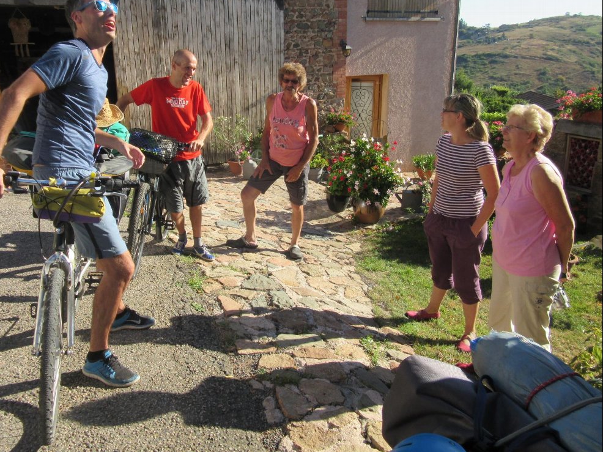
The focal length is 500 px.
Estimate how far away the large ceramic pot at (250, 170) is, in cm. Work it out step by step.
Edge pixels: (253, 159), (244, 178)
Actual size: about 38.0 cm
Size in pixels = sqrt((253 - 244)^2 + (178 - 159)^2) = 21 px
Depth = focal length * actual size / size in pixels = 500 * 38.0 / 21 = 904.8 cm
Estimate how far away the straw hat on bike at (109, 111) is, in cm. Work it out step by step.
Edge pixels: (107, 98), (107, 127)
Actual size: about 22.3 cm
Size in pixels = 127 - 98 = 29 px
Depth = focal length * actual size / size in pixels = 500 * 22.3 / 29 = 384.5 cm
